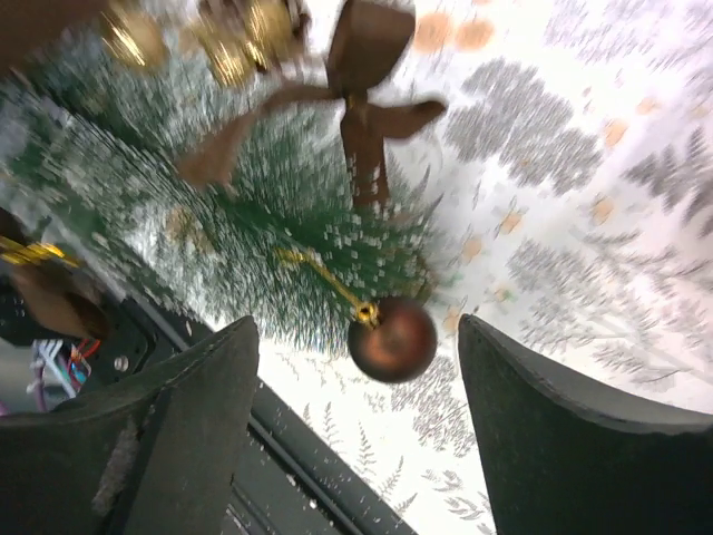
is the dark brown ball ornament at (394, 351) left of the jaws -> Nope
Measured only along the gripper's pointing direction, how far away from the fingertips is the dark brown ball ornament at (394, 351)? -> 0.028 m in the pointing direction.
